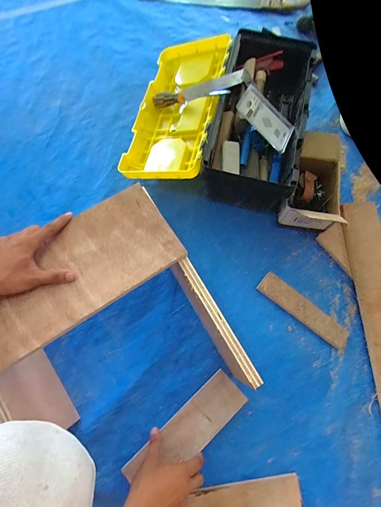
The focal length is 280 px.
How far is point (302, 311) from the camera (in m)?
0.593
